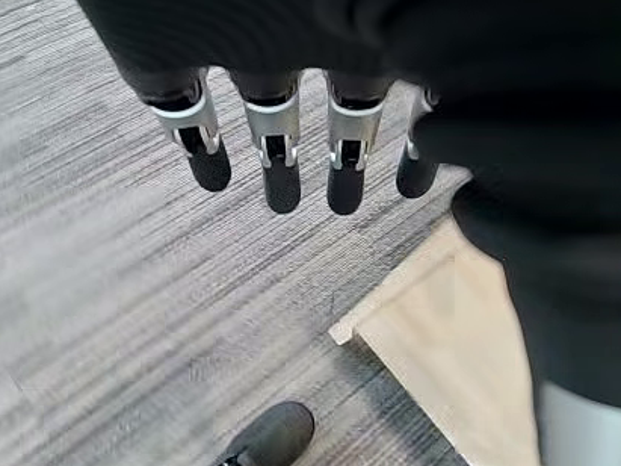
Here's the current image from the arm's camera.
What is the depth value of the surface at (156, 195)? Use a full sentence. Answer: The surface at (156, 195) has a depth from the camera of 0.644 metres.
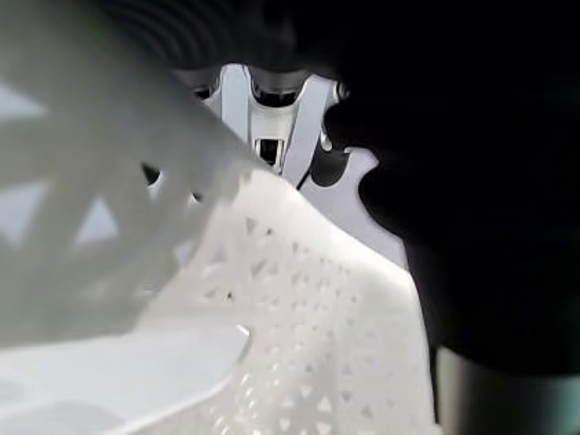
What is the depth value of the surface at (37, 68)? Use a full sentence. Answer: The surface at (37, 68) has a depth from the camera of 0.072 metres.
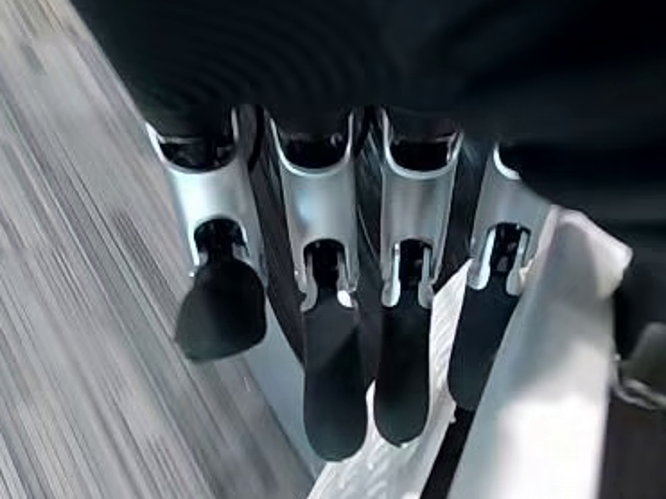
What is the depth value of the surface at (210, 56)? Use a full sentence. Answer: The surface at (210, 56) has a depth from the camera of 0.069 metres.
